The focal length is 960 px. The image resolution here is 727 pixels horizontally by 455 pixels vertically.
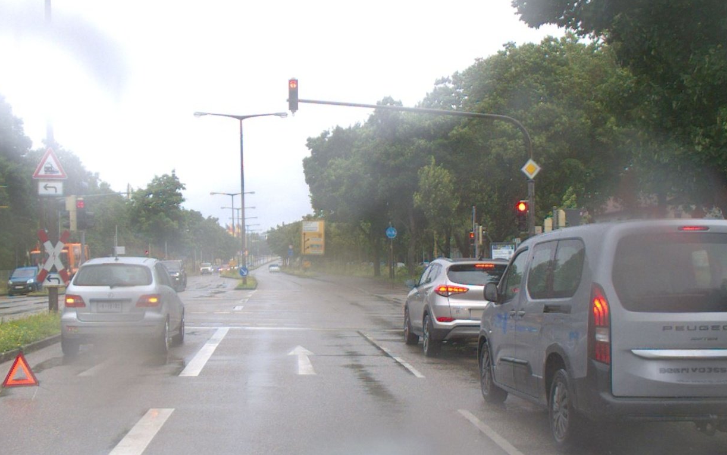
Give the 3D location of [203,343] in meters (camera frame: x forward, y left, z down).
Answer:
(18.37, 3.09, 2.12)

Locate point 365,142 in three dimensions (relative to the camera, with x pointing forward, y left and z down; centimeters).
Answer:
(6729, -13, -565)

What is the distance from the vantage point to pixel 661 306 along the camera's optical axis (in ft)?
23.8

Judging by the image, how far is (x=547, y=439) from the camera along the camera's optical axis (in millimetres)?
7239

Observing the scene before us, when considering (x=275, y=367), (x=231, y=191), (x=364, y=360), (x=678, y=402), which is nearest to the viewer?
(x=678, y=402)

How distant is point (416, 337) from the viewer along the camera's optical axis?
1581 cm

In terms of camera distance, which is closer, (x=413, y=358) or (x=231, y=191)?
(x=413, y=358)

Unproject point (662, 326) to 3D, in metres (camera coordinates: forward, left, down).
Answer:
(7.28, -2.24, 0.71)

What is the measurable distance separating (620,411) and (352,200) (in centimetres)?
5833

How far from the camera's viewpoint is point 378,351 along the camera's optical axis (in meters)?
17.0

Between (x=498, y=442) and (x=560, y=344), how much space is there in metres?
1.40

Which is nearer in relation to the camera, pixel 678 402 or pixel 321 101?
pixel 678 402

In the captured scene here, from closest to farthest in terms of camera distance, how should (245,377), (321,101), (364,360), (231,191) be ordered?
(245,377) < (364,360) < (321,101) < (231,191)

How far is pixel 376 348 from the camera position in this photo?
1735 cm

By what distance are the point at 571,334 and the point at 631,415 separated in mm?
720

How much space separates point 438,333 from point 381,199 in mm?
48056

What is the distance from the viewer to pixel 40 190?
2353 cm

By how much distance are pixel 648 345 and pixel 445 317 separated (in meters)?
8.71

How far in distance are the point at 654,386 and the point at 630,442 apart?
0.44m

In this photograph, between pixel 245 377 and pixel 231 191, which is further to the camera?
pixel 231 191

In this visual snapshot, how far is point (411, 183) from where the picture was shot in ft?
205

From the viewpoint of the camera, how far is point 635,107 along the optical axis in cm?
1993

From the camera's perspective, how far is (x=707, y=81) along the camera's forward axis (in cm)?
1766
